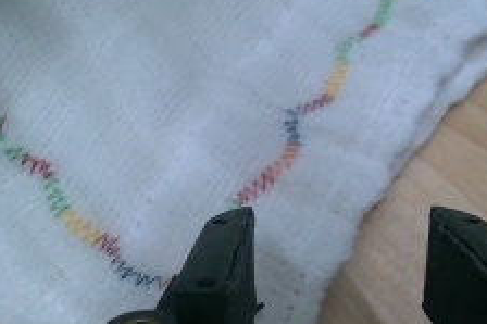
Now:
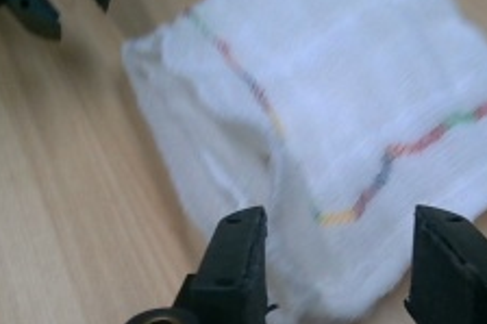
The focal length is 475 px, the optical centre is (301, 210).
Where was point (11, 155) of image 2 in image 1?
out of view
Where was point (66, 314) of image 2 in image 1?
out of view
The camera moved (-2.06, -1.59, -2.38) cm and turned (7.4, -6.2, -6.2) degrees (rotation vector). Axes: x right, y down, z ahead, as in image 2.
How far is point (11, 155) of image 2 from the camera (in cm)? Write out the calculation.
In image 1: out of view, so can't triangulate
Depth by eye ~ 18.1 cm
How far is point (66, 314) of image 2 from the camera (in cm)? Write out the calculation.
In image 1: out of view, so can't triangulate
Depth by eye ~ 15.0 cm
